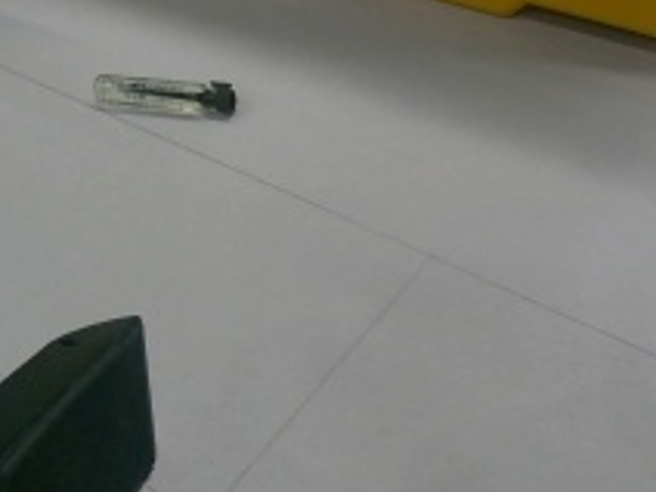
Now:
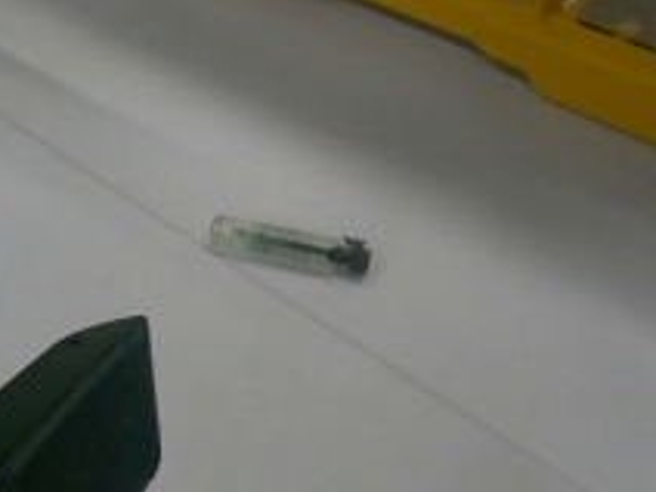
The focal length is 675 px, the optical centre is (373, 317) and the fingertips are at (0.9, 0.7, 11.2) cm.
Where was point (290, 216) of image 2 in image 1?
[162, 69]
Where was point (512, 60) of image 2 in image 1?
out of view
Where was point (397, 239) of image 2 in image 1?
[265, 90]
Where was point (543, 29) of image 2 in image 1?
out of view
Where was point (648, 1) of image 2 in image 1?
out of view
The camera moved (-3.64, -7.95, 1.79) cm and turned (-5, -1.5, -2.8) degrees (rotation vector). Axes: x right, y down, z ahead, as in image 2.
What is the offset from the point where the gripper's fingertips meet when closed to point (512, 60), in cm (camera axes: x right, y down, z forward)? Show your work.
Same point in image 1: out of view, so can't triangulate
Depth ≈ 25.0 cm
Right of the camera = (x - centre x) * depth / focal length = (512 - 373) * 25.0 / 675 = 5.1 cm
Down from the camera = (y - centre y) * depth / focal length = (60 - 317) * 25.0 / 675 = -9.5 cm
Offset = (right, down, depth) - fingertips = (5.1, -9.5, 25.0) - (0.9, 0.7, 11.2) = (4.2, -10.2, 13.8) cm
Between the fingers? no
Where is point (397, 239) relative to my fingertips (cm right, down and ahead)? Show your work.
Same point in image 1: (265, 90)
Lens distortion: small
Corrected for the turn = (265, 90) rotated by (5, 1.5, 2.8) degrees = (293, 18)
Disparity in y = 18 - 239 = -221 px
Pixels from centre = 18 - 317 = -299 px
Depth = (focal length * move down - pixels from centre * move ahead) / disparity = (675 * (-7.95) - (-299) * 1.79) / (-221) = (-5366.25 - (-535.21)) / (-221) = -4831.04 / (-221) = 21.9 cm
Right of the camera = (x - centre x) * depth / focal length = (397 - 373) * 21.9 / 675 = 0.8 cm
Down from the camera = (y - centre y) * depth / focal length = (239 - 317) * 21.9 / 675 = -2.5 cm
Offset = (right, down, depth) - fingertips = (0.8, -2.5, 21.9) - (0.9, 0.7, 11.2) = (-0.1, -3.2, 10.7) cm
Between the fingers? no
